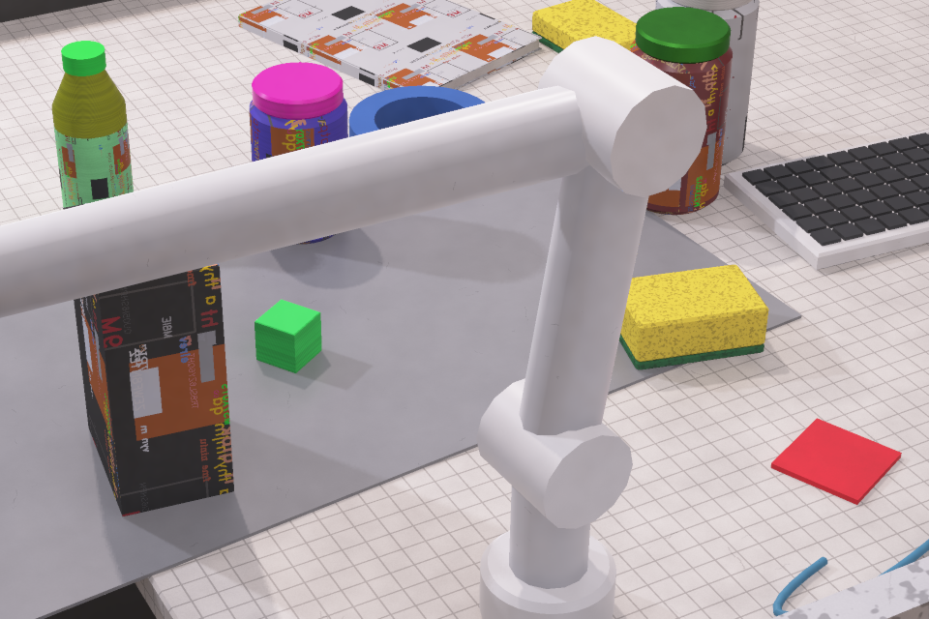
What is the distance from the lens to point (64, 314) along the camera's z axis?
4.312 feet

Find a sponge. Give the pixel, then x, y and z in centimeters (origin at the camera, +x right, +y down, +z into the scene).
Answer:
(692,317), at (14.9, 0.5, 125.8)

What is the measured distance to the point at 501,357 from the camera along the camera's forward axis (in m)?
1.279

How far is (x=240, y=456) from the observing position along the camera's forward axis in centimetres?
118.6

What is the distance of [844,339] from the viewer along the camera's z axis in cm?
130.6

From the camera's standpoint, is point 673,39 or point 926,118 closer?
point 673,39

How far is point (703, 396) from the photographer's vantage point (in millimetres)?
1250

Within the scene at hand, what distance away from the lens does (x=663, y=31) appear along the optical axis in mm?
1378

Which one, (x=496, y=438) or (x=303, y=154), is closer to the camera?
(x=303, y=154)

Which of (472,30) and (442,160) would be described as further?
(472,30)

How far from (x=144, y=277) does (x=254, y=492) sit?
259 mm

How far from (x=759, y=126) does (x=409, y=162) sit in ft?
2.332

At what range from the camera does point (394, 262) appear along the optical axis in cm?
137.7

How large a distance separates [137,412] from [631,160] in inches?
14.01

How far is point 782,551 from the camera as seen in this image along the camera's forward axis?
112.1 centimetres

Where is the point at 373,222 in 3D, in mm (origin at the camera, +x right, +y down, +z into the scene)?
(-44, -42, 928)

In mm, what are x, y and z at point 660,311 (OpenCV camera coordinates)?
(128, 2, 1262)

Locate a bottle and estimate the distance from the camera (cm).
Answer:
[90,129], 134.8 cm

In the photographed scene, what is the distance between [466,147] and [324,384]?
376mm
